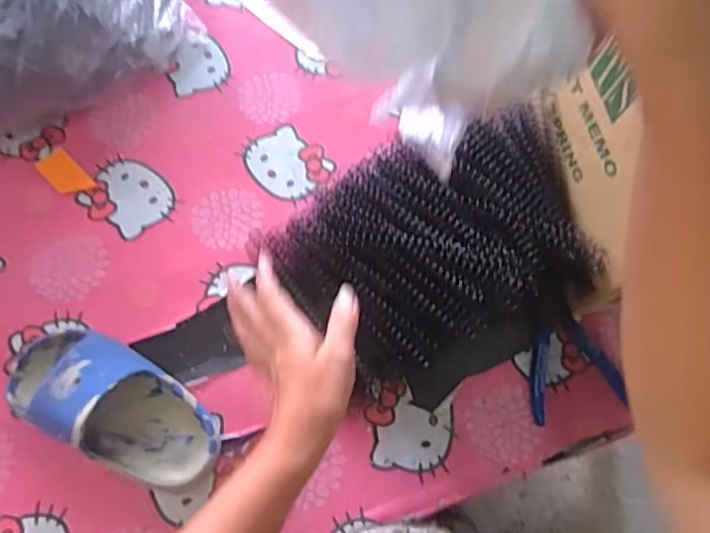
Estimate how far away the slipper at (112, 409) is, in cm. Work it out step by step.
Edge pixels: (19, 355), (216, 459)
True span parallel to the image plane ≈ 17.5 cm
Span in the image = √((216 − 19)² + (459 − 355)²) = 223 px
Focal length ≈ 580 px
Depth = focal length × true span ÷ span in the image = 580 × 17.5 ÷ 223 = 45.5 cm
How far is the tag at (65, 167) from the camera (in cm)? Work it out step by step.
Edge pixels: (53, 149), (91, 189)
True span parallel to the image plane ≈ 5.3 cm
Span in the image = √((91 − 53)² + (189 − 149)²) = 55 px
Depth = focal length × true span ÷ span in the image = 580 × 5.3 ÷ 55 = 55.9 cm
